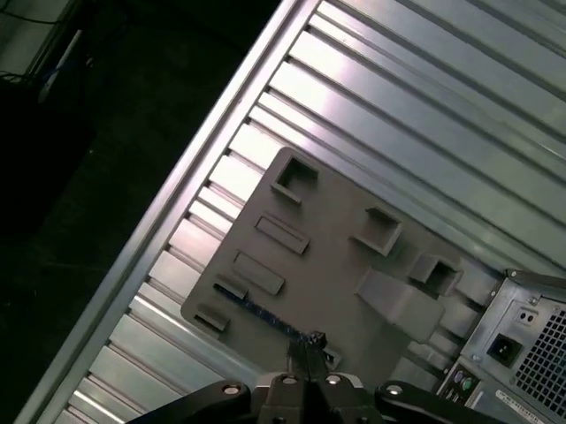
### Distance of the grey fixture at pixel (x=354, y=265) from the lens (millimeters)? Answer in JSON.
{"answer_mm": 357}

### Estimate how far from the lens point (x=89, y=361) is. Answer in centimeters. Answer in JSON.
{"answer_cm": 37}

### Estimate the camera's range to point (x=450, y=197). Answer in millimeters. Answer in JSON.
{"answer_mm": 365}

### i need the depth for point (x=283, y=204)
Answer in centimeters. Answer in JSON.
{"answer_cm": 36}

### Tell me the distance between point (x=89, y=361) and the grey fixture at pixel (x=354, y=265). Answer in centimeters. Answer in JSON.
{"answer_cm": 30}

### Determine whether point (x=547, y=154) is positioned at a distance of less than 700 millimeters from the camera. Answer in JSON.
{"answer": true}

